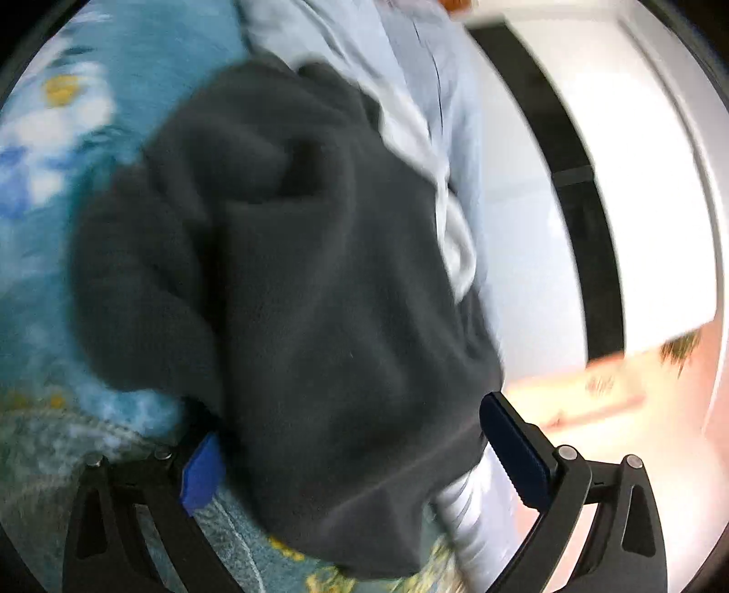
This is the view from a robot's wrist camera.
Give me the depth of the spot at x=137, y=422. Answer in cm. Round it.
7 centimeters
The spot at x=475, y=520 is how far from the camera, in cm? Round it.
25 centimeters
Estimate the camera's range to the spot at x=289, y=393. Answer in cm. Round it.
9 centimeters
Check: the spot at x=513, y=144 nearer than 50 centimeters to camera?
no
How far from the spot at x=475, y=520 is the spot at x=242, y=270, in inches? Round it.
14 inches
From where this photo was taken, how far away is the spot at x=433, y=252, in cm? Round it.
15 centimeters
